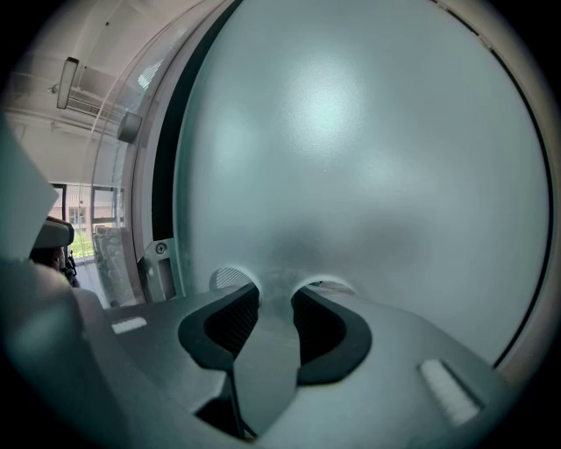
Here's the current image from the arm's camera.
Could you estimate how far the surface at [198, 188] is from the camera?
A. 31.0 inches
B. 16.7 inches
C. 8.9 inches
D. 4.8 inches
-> D
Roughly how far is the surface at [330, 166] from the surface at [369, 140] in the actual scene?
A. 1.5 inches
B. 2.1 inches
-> B
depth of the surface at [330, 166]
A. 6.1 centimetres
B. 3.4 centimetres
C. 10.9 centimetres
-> C
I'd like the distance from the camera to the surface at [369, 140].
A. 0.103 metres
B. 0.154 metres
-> A
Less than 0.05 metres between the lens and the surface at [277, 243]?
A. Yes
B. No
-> B
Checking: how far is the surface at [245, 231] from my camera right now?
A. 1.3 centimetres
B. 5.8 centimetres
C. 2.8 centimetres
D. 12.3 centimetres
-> D
